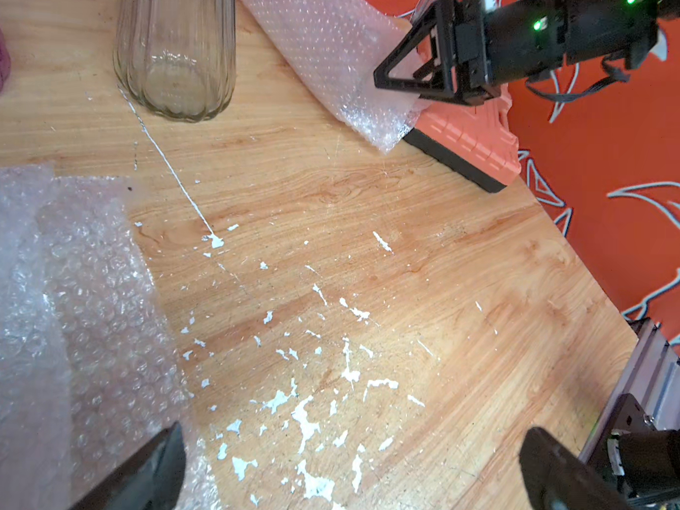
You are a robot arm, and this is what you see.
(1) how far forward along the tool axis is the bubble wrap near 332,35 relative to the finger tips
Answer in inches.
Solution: 14.5 inches
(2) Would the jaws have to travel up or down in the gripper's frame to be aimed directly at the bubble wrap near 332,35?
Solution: up
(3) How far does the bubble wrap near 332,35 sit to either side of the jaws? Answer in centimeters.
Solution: left: 2.5 centimeters
